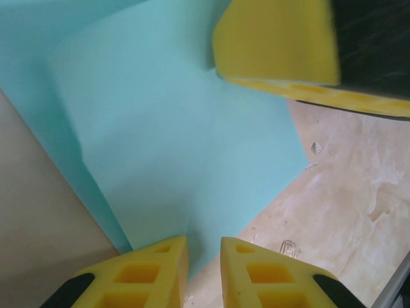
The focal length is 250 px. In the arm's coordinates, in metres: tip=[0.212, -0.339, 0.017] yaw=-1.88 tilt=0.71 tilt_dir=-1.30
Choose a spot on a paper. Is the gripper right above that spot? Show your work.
Paper: at (173, 128)
Where the gripper would land: (194, 243)
Gap right in the picture: about -0.009 m
Gap up in the picture: about 0.044 m
Picture right, in the arm's axes = (cos(yaw), sin(yaw)) = (cos(-1.88), sin(-1.88)) = (-0.304, -0.953)
Picture up, in the arm's axes = (-sin(yaw), cos(yaw)) = (0.953, -0.304)
Move = gap right * picture right + gap up * picture up = -0.009 * (-0.304, -0.953) + 0.044 * (0.953, -0.304) = (0.045, -0.005) m
New position = tip + move = (0.212, -0.339) + (0.045, -0.005) = (0.257, -0.344) m
Length of the move = sqrt(0.045^2 + (-0.005)^2) = 0.045 m
Lined up (within 0.02 m)? 0.045 >= 0.02, so no
